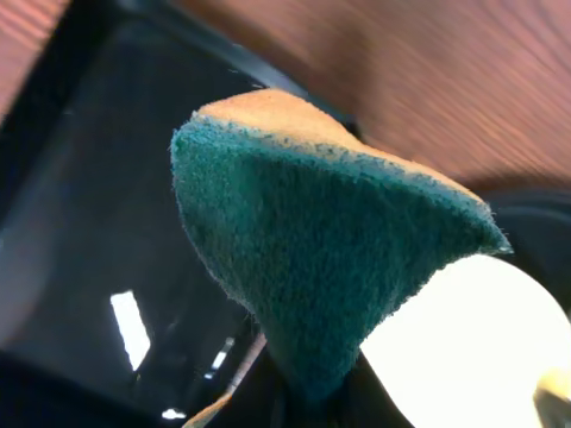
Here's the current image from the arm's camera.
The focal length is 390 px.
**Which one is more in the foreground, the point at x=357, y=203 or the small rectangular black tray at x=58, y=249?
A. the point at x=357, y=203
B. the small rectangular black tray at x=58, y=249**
A. the point at x=357, y=203

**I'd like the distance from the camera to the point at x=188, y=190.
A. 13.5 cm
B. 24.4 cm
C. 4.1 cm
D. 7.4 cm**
D. 7.4 cm

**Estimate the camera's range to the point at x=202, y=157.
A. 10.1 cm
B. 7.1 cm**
B. 7.1 cm

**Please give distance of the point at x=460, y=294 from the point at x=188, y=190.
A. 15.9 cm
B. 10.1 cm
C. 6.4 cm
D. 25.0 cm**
D. 25.0 cm

